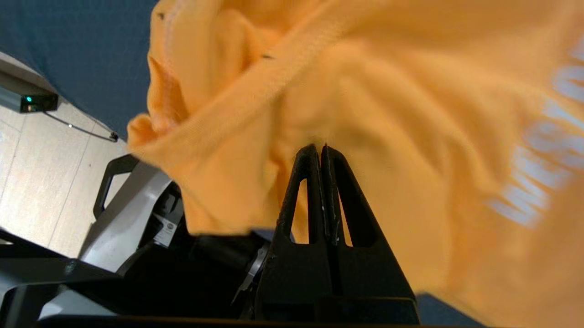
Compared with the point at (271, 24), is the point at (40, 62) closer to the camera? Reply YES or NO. NO
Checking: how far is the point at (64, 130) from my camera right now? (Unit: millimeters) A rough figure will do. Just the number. 947
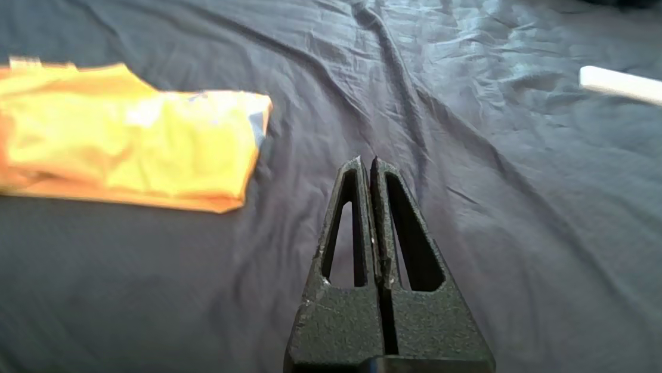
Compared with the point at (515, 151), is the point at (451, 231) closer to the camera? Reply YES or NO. YES
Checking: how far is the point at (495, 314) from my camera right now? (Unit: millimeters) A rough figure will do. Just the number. 299
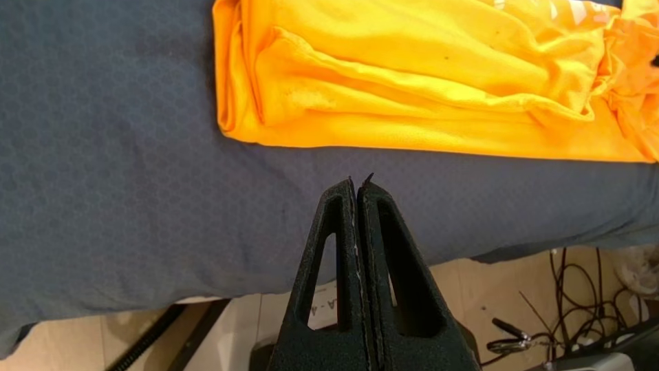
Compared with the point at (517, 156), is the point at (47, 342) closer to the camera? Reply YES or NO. NO
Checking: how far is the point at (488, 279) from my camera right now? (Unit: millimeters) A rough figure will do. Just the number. 1145
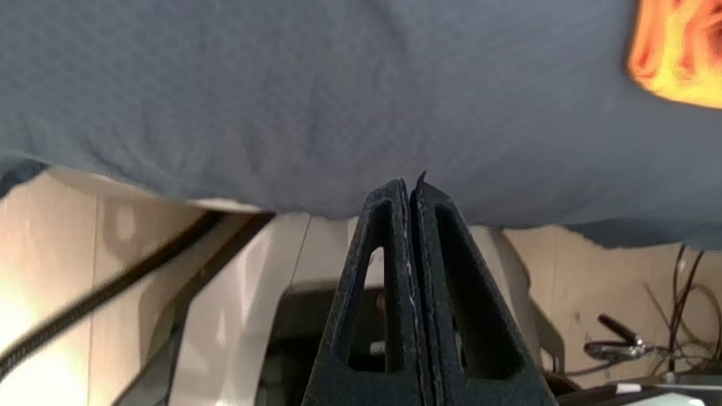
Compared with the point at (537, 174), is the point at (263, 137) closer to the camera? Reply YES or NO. YES
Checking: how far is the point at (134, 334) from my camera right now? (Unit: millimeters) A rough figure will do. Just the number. 780
